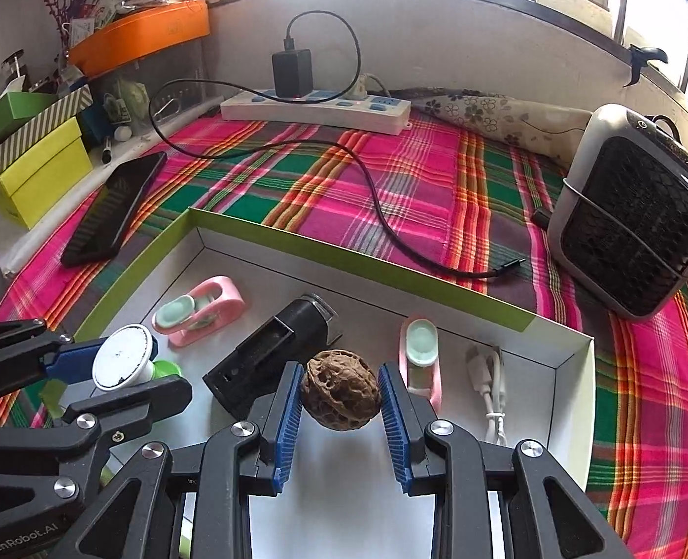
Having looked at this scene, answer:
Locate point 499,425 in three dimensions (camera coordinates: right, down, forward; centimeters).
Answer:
(7.1, 6.5, 11.3)

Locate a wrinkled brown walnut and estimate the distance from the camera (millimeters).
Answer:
(340, 389), 102 millimeters

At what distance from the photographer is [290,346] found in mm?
128

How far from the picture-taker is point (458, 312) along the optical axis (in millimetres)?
140

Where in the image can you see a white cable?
[488,387]

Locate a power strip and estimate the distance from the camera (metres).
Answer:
[316, 107], 0.320 metres

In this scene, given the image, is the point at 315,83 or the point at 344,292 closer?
the point at 344,292

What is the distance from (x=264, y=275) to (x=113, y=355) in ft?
0.325

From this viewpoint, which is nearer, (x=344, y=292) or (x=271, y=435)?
(x=271, y=435)

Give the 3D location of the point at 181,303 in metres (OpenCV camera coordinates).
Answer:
(-0.082, 0.011, 0.137)

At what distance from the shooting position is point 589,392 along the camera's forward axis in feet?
0.312

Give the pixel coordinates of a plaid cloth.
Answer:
(414, 175)

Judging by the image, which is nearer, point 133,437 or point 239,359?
point 133,437

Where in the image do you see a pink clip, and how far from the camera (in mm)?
(199, 309), 138 mm

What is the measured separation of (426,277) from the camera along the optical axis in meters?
0.134

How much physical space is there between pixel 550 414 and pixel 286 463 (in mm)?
134

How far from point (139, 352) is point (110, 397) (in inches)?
0.91

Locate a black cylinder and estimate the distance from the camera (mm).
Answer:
(270, 353), 123 mm

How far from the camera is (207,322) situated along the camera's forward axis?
0.144 metres

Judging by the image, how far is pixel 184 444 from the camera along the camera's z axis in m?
0.113

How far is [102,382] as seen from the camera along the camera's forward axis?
8.7 cm

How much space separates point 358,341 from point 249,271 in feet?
0.260

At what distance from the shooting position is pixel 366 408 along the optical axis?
10.2 cm
